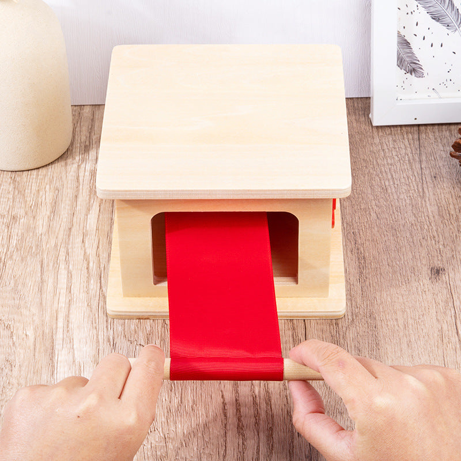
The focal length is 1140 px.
Query: Jaw opening for the red ribbon at 221,297 (centimeters)? A rough figure will do. Use a full sentence.
Result: The red ribbon at 221,297 measures 6 centimeters across.
Query: what length is the wooden base board at 283,304
Measure in centimeters. A rough figure will do. Use a full sentence.
Result: The true length of the wooden base board at 283,304, not its pixel size, is 14 centimeters.
Query: What distance separates the wooden box at 227,162 from the red ribbon at 221,297 (centimeters)? A rough figure will do. Use a full sentence.
Result: The distance separating the wooden box at 227,162 and the red ribbon at 221,297 is roughly 7 centimeters.
